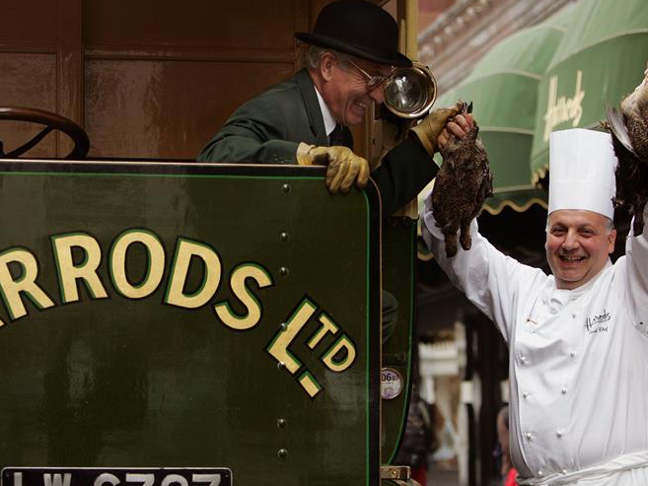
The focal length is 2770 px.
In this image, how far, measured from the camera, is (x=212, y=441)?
7120mm

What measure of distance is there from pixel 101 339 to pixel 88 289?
13 cm

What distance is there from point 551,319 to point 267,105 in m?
1.75

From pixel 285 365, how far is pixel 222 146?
2.79 ft

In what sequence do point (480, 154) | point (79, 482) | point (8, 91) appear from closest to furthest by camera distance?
point (79, 482), point (480, 154), point (8, 91)

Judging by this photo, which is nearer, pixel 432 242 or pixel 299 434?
pixel 299 434

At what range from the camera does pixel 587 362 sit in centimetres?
916

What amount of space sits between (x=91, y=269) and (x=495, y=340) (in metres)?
28.9

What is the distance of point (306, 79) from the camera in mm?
8437

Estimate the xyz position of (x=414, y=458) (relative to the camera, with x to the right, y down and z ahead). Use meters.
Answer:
(0.85, 2.03, 26.02)

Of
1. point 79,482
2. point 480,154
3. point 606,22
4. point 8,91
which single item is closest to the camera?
point 79,482

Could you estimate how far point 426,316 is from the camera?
1858 inches

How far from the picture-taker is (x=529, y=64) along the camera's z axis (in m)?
27.2

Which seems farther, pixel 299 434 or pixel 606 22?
pixel 606 22

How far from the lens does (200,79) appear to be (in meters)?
10.4

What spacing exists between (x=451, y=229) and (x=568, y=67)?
1350 centimetres

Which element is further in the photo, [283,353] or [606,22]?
[606,22]

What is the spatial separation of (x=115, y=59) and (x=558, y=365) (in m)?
2.23

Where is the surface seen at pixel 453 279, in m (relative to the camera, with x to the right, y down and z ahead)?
(0.47, 0.13, 10.00)

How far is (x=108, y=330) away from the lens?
23.3 ft

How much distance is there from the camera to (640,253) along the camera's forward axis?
8.84 meters

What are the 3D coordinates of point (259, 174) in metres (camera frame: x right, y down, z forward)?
(-0.17, -0.18, 7.20)

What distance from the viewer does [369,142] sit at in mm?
9472
